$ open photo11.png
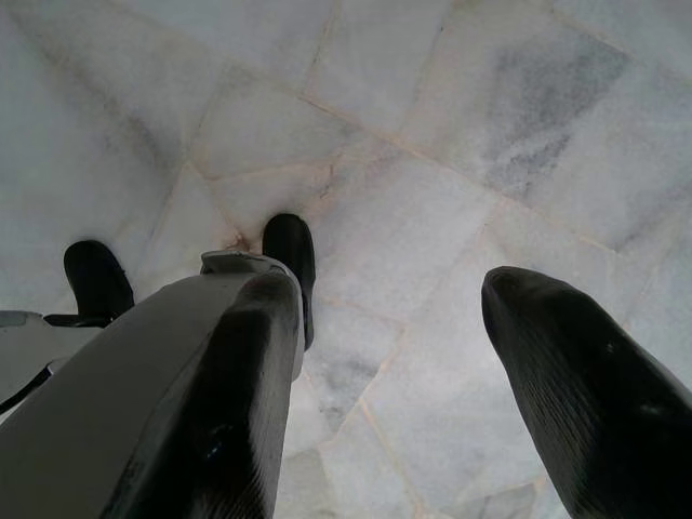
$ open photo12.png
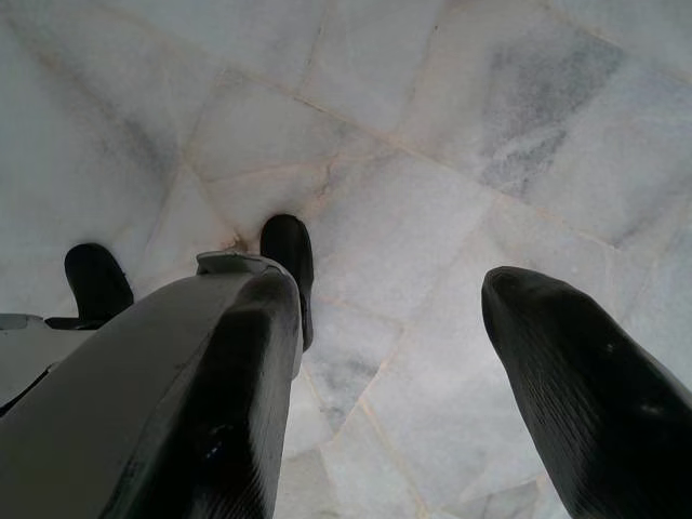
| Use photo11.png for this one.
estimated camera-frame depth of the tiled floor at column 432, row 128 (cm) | 62.2 |
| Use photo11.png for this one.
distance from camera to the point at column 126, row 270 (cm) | 63.3 |
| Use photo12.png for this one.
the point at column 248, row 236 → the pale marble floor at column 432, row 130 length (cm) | 30.4 |
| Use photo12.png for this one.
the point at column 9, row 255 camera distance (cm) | 62.7 |
